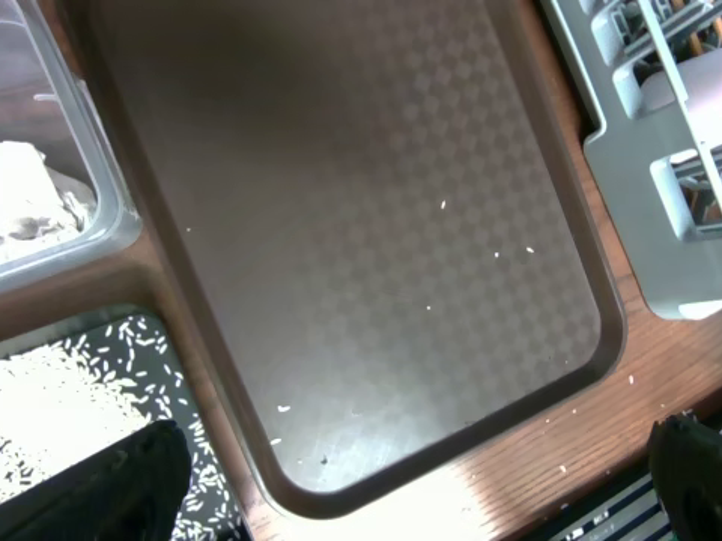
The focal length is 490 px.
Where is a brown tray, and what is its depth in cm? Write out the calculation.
Pixel: (333, 132)
Opposite edges: (173, 268), (553, 119)
Span in pixels = √((553 − 173)² + (268 − 119)²) = 408 px
Actual span ≈ 29.9 cm
Depth = focal length × actual span / span in pixels = 490 × 29.9 / 408 = 35.9 cm
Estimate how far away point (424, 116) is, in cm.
36.6
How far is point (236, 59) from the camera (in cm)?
33.1
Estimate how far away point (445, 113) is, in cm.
37.1
